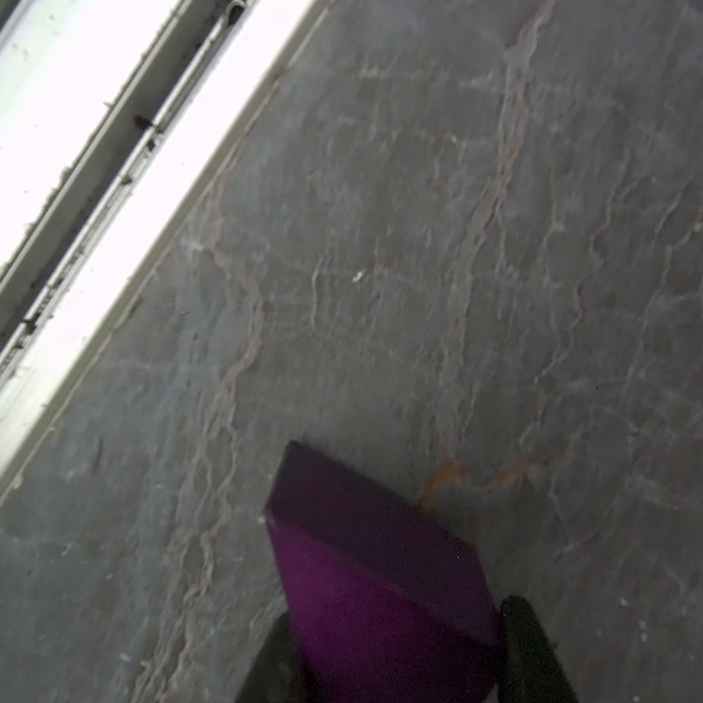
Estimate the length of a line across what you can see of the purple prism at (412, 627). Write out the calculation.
Actual size: about 3.2 cm
Opposite edges: (303, 659), (494, 605)
Apparent size = sqrt((494 - 303)^2 + (659 - 605)^2) = 198 px
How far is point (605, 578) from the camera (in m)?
0.119
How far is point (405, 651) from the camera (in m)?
0.086
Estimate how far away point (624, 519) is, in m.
0.118
